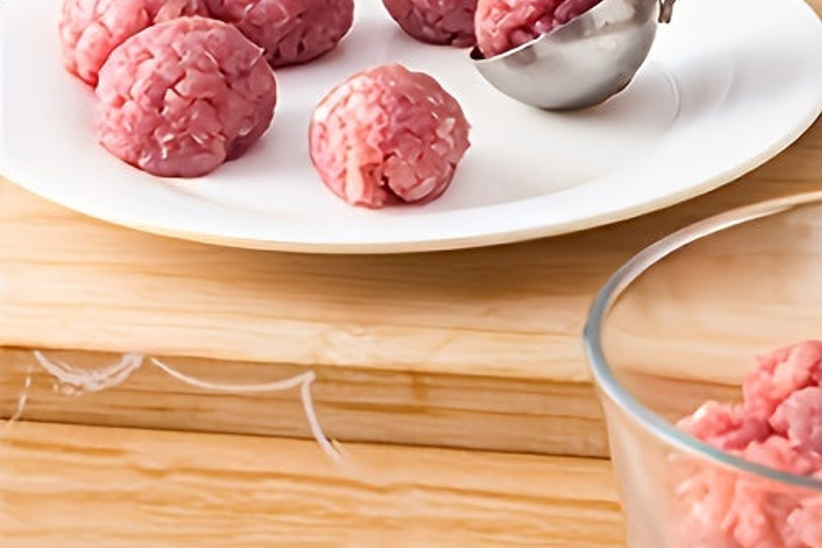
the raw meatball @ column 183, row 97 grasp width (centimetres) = 4.3
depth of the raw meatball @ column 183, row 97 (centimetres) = 63.8
